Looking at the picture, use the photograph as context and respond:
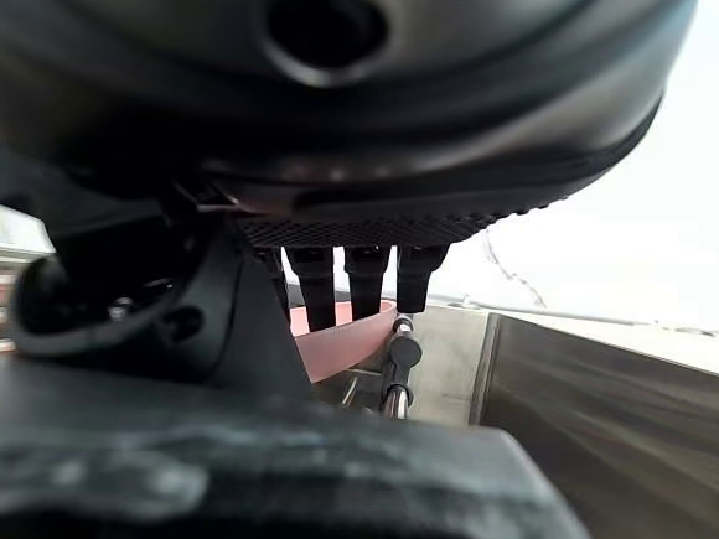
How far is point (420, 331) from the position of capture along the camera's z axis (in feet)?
0.653

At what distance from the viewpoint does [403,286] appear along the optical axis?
13.5 cm

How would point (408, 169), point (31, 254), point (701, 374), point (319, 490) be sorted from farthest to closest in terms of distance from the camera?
1. point (31, 254)
2. point (701, 374)
3. point (408, 169)
4. point (319, 490)

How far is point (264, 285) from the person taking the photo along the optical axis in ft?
0.216

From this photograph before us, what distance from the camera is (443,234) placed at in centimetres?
8.5

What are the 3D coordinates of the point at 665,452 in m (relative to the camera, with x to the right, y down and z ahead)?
(0.091, 0.055, 0.109)

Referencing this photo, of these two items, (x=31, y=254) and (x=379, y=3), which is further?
(x=31, y=254)

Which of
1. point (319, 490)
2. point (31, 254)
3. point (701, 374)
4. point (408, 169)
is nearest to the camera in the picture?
point (319, 490)

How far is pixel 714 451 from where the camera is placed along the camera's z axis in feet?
0.324

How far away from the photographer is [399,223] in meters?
0.076

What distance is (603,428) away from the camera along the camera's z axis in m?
0.129

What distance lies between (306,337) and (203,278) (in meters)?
0.073

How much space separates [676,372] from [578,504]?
0.055m

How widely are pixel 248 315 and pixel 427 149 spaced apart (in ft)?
0.124

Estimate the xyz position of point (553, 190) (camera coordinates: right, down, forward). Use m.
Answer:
(0.034, -0.014, 0.066)

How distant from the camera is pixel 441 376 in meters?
0.200

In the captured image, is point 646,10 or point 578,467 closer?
point 646,10

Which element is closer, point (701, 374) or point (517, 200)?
point (517, 200)

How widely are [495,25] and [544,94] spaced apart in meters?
0.012

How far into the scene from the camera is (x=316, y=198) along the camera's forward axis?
0.062 metres

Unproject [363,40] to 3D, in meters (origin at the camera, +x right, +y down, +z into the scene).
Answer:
(0.000, -0.026, 0.044)

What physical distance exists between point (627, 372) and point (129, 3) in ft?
0.521

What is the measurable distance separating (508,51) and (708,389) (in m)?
0.119
